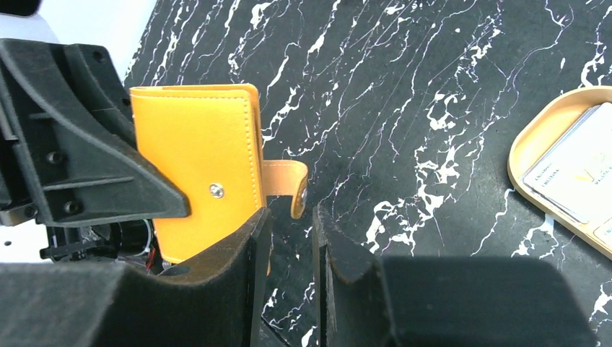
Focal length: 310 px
Which way does the card holder at <196, 121> travel if it's shoved outward, away from the photo's middle, right or left?
Answer: Left.
Would turning the camera left swing it toward or away from the card holder at <196, 121>?
Answer: Toward.
